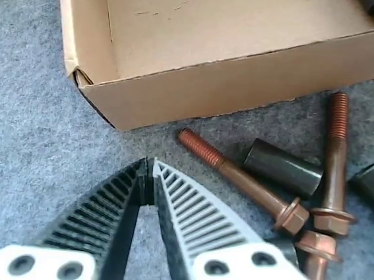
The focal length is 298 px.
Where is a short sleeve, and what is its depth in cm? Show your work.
Location: (282, 167)
Edge pixels: (276, 182), (291, 153)
Size in the image = √((291 − 276)² + (182 − 153)²) = 33 px
Real size ≈ 1.5 cm
Distance = focal length × real size ÷ size in the image = 298 × 1.5 ÷ 33 = 13.5 cm
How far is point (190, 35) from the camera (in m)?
0.179
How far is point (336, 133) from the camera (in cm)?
14.5
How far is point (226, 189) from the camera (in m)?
0.151
